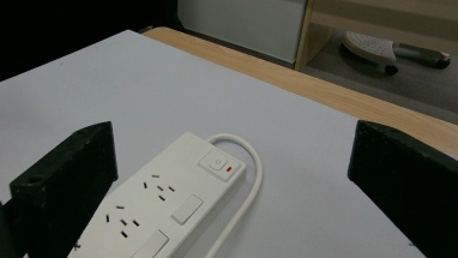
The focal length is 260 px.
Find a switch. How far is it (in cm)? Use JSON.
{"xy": [186, 210], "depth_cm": 23.1}
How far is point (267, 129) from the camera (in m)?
0.344
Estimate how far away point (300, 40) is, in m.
1.421
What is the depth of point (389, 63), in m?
1.501
